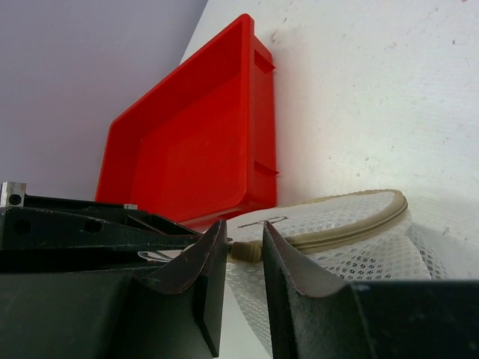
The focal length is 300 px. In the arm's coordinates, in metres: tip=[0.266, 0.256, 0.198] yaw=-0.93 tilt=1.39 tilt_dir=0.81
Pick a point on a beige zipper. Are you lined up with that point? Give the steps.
Beige zipper: pixel (310, 243)
Going straight down, the gripper lands at: (382, 265)
Error right in the image ≈ 0.019 m (as if seen from straight overhead; perspective puts the point's pixel left of the landing spot)
Error up in the image ≈ -0.010 m (as if seen from straight overhead; perspective puts the point's pixel above the landing spot)
Image right, in the arm's axes = (cos(yaw), sin(yaw)) = (cos(-0.93), sin(-0.93)) = (0.598, -0.802)
Image up, in the arm's axes = (-sin(yaw), cos(yaw)) = (0.802, 0.598)
Move = error right × image right + error up × image up = 0.019 × (0.598, -0.802) + (-0.010) × (0.802, 0.598) = (0.003, -0.021) m
Target = tip + move = (0.266, 0.256) + (0.003, -0.021) = (0.269, 0.235) m
Distance to move = √(0.003² + (-0.021)²) = 0.021 m
Lined up (within 0.02 m)? 0.021 ≥ 0.02, so no
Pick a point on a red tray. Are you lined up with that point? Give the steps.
Red tray: pixel (190, 157)
Going straight down, the gripper lands at: (382, 265)
Error right in the image ≈ -0.300 m
Error up in the image ≈ 0.231 m
Image right, in the arm's axes = (cos(yaw), sin(yaw)) = (cos(-0.93), sin(-0.93)) = (0.598, -0.802)
Image up, in the arm's axes = (-sin(yaw), cos(yaw)) = (0.802, 0.598)
Move = error right × image right + error up × image up = -0.300 × (0.598, -0.802) + 0.231 × (0.802, 0.598) = (0.006, 0.379) m
Target = tip + move = (0.266, 0.256) + (0.006, 0.379) = (0.272, 0.635) m
Distance to move = √(0.006² + 0.379²) = 0.379 m
Lined up (within 0.02 m)? 0.379 ≥ 0.02, so no
